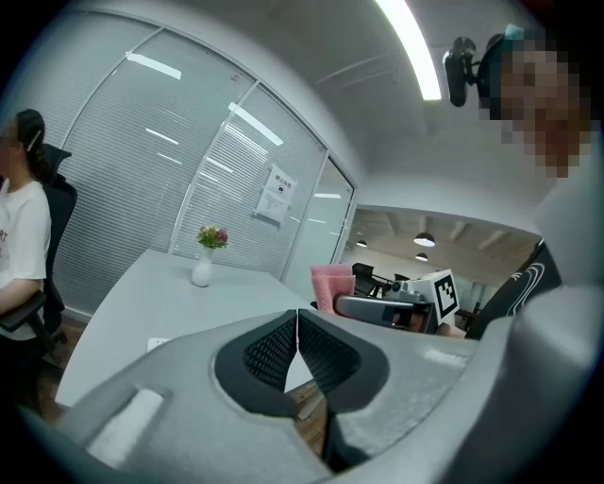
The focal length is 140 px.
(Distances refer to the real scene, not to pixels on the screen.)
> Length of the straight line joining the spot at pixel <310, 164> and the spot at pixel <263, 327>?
5.9 feet
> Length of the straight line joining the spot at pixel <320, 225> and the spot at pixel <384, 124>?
7.5 feet
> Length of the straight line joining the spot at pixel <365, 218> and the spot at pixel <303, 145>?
13.7 feet
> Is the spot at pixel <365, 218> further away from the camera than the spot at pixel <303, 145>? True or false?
true
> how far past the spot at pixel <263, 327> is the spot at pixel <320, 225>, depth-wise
6.4 feet
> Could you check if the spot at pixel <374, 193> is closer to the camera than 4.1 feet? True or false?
false
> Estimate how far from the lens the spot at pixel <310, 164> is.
5.2 feet
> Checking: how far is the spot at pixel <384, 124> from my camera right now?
6.4 feet
